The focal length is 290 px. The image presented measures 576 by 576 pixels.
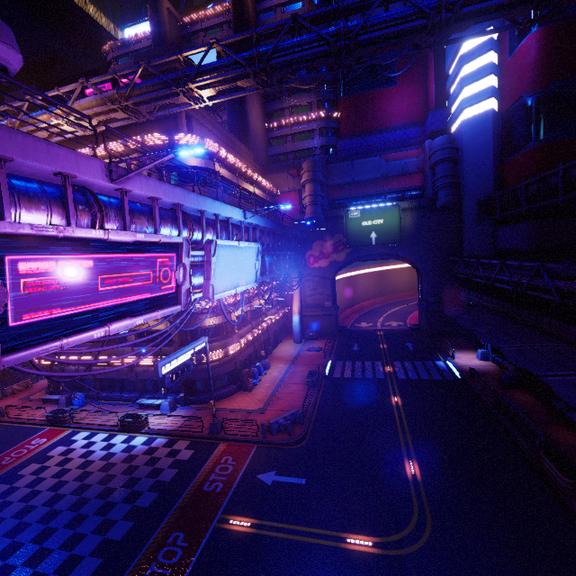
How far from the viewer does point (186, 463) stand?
18.5m

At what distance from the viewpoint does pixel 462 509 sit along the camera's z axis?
1365cm

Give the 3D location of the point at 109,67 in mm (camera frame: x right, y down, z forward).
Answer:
(-37645, -46559, 60688)

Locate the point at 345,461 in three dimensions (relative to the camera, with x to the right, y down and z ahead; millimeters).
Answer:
(3476, 10537, 17516)

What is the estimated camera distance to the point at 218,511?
1473cm

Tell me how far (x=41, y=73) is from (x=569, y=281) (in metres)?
112

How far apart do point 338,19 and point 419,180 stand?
26.7m

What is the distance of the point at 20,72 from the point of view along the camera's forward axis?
75312mm

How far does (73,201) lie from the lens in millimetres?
8148

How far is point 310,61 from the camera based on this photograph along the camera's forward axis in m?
17.2

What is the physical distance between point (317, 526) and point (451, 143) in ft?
133

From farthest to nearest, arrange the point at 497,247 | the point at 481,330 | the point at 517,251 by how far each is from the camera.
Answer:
the point at 497,247 → the point at 517,251 → the point at 481,330

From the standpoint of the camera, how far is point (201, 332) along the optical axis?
26.0 m

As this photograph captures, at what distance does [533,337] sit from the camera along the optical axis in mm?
19250

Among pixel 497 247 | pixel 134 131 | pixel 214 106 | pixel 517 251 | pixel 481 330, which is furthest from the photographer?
pixel 214 106

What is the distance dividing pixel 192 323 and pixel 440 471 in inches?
805

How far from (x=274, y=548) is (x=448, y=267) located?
117 ft

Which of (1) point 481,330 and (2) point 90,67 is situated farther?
(2) point 90,67

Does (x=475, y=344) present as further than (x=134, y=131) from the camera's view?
Yes

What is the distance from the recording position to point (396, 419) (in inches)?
838

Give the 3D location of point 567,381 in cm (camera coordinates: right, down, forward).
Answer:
(1281, 427, 1320)

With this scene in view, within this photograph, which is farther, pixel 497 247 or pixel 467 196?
pixel 467 196

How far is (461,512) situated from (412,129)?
50735 millimetres
